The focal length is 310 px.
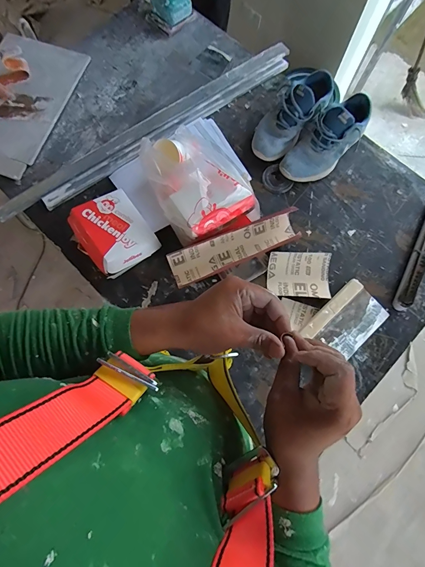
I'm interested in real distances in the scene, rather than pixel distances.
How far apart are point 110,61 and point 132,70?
0.227ft

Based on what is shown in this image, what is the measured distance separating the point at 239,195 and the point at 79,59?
0.66 metres

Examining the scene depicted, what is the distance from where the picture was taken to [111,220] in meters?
0.69

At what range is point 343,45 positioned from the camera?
132.7 centimetres

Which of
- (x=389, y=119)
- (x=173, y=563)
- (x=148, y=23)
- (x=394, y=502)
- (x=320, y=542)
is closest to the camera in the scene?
(x=173, y=563)

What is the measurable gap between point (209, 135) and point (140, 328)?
2.154ft

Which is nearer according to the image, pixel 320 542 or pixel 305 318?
pixel 320 542

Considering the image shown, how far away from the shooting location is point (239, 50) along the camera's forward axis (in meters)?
0.90

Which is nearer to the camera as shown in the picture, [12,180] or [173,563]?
[173,563]

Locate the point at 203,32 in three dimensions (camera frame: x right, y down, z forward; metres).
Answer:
(-0.026, -0.723, 0.903)

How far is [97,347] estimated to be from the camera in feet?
1.18

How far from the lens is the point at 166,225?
0.76 m

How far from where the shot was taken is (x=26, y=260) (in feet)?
5.17

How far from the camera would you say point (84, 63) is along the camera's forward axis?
0.88 meters

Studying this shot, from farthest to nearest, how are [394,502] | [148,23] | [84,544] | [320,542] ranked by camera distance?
1. [394,502]
2. [148,23]
3. [320,542]
4. [84,544]

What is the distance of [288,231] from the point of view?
75.8 cm

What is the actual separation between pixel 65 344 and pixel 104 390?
0.10 meters

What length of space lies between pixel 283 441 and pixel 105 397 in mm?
180

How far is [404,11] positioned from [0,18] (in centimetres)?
207.9

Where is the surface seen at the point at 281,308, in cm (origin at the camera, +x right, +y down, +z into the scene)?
(7.6, 2.8, 34.9)

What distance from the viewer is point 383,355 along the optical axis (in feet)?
2.29

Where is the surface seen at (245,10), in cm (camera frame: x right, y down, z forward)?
(16.3, -135.5, 155.8)
